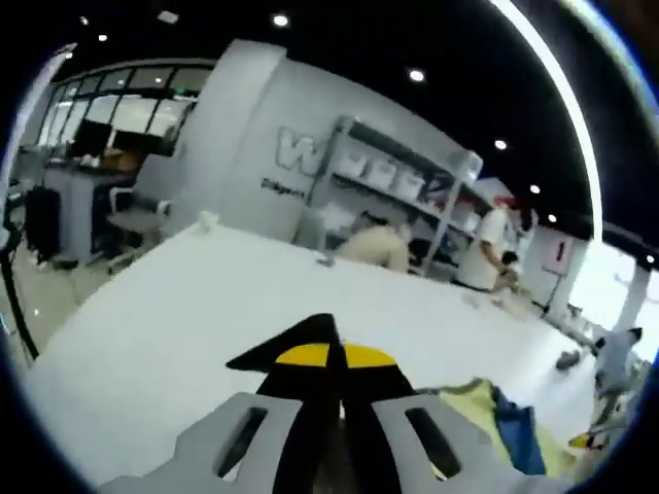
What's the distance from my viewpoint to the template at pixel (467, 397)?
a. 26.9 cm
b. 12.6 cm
a
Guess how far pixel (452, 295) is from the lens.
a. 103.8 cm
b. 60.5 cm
a
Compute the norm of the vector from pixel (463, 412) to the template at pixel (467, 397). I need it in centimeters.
3.0 cm
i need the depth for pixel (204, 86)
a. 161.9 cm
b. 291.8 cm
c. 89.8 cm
a
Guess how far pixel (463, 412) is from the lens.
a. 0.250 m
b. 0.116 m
a
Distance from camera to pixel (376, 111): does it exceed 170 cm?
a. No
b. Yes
b
